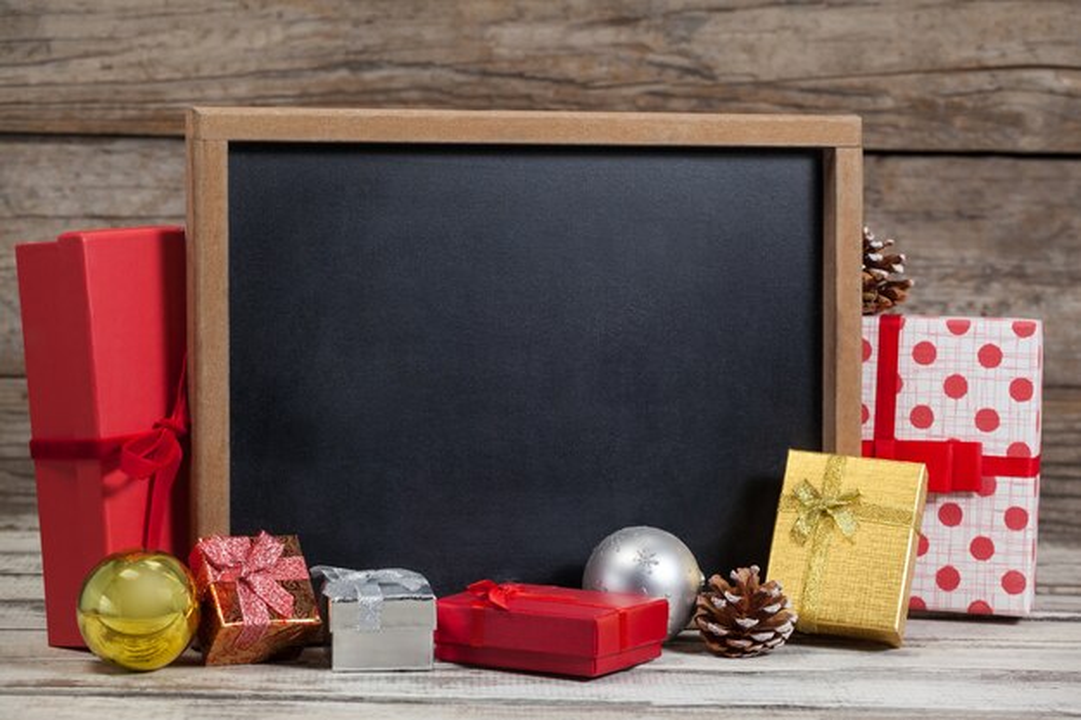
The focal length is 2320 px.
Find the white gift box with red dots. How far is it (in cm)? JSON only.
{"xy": [993, 416], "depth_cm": 144.6}
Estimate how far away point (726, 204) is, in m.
1.44
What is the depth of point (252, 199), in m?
1.40
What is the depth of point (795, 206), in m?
1.44
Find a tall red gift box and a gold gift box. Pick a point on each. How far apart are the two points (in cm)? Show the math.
Tall red gift box: at (102, 399), depth ≈ 135.6 cm
Gold gift box: at (848, 543), depth ≈ 139.1 cm
Difference across the image ≈ 44.9 cm
Depth difference = 139.1 − 135.6 = 3.5 cm
Total distance = √(difference across the image² + depth difference²) = √(44.9² + 3.5²) = 45.0 cm
